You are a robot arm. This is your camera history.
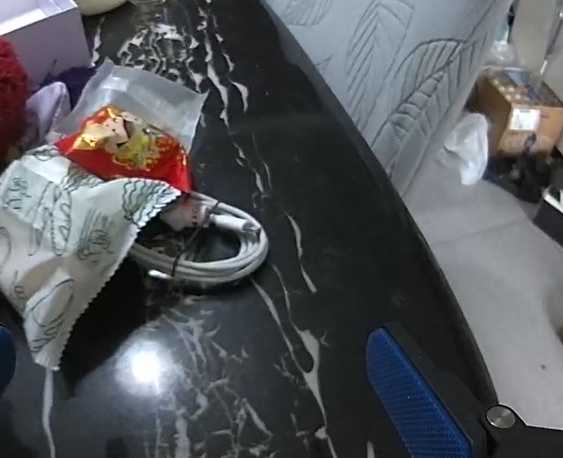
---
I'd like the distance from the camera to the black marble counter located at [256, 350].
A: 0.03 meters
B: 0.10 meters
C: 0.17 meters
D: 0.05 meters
C
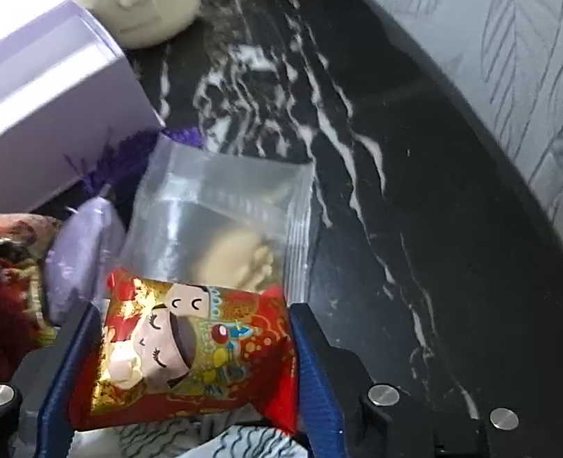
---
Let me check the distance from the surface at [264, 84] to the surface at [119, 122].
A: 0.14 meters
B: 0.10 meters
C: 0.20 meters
B
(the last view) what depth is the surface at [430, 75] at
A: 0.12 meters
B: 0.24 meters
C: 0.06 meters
B
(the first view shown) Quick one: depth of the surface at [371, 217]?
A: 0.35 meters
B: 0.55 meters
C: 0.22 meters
C
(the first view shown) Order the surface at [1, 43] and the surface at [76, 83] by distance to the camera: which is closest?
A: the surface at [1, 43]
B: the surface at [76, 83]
A
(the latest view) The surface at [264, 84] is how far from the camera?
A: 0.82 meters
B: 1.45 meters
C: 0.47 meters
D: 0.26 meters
D
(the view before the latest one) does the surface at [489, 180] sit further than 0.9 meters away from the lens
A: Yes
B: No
A
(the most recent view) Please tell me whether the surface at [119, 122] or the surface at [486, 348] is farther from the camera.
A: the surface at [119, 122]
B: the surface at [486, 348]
A
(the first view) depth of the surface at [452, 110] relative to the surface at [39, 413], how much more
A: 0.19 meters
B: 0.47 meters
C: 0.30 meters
A
